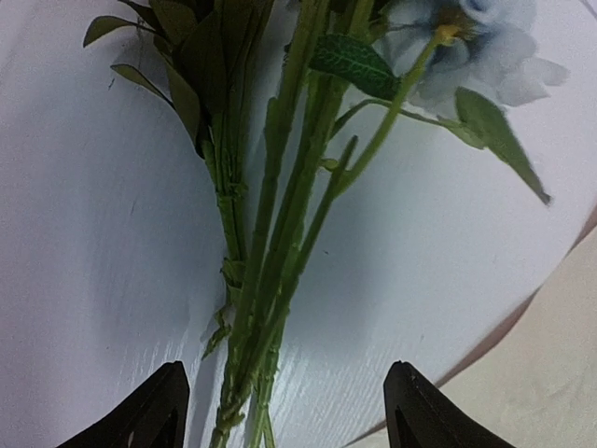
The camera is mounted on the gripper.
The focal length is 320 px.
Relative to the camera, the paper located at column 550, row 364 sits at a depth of 15.7 cm.
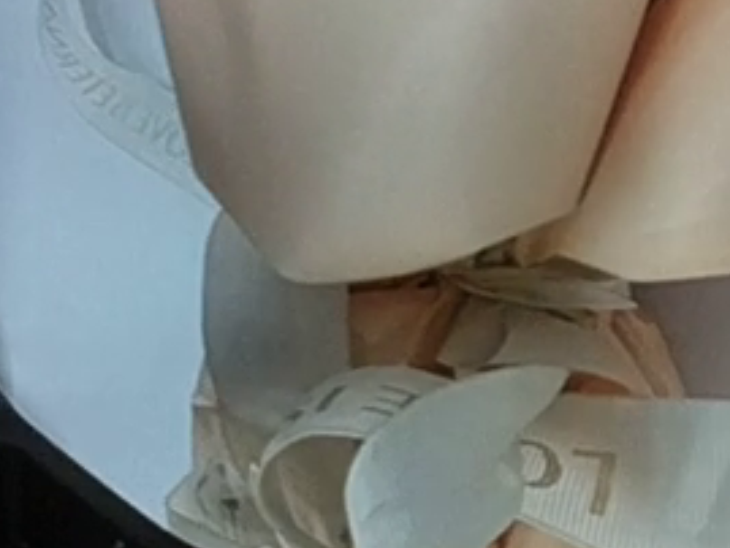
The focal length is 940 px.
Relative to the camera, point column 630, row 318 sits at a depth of 13.3 cm.
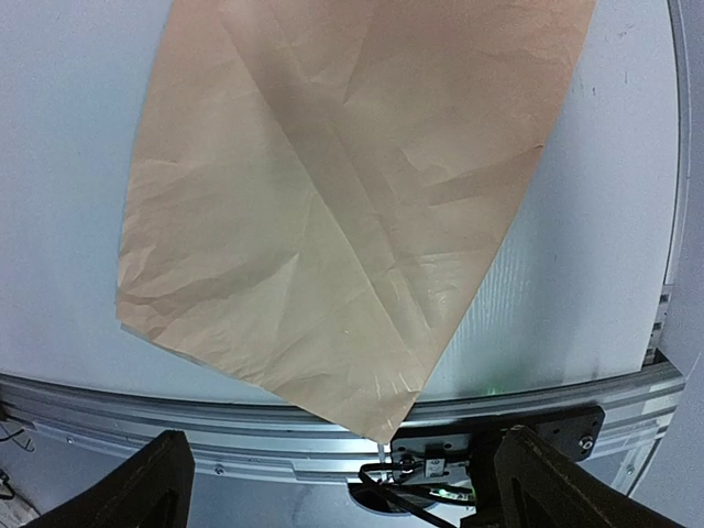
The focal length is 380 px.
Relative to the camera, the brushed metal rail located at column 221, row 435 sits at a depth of 33.3 cm.
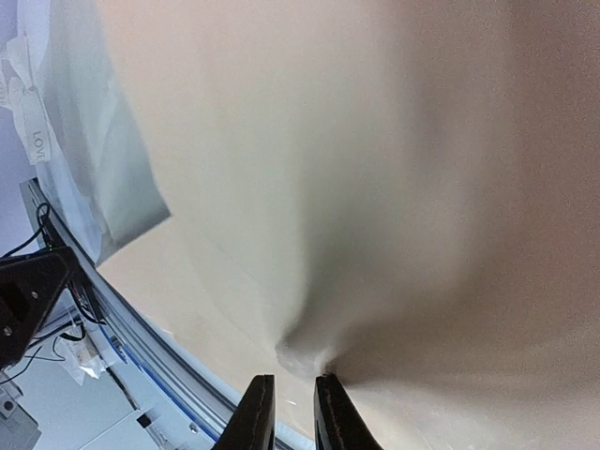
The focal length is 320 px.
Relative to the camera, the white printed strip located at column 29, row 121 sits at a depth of 25.3 cm.
